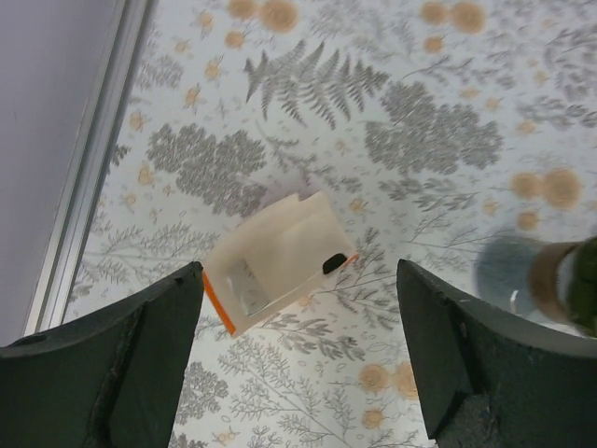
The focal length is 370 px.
Report the depth value at the surface at (295, 160).
Its depth is about 38.2cm.
What distance is there between the surface at (295, 160) and the surface at (145, 237)?
Roughly 17.0cm in a straight line.
I'd like to know which is nearer the camera: the surface at (87, 362) or the surface at (196, 139).
The surface at (87, 362), it seems.
Depth order question: does the surface at (522, 346) come after the surface at (34, 245) going away from the camera? Reply YES or NO.
NO
How far is the surface at (145, 237) from where the picture was taken?
That's 36.2cm.
From this vantage point, how far off is the surface at (216, 361)?
That's 35.4cm.
Roughly how far is the surface at (216, 361) from the surface at (87, 362) in the actual scene?
Straight line: 30.7cm.
What is the Euclidean distance between the surface at (34, 245) and the surface at (196, 139)?
I get 19.8cm.
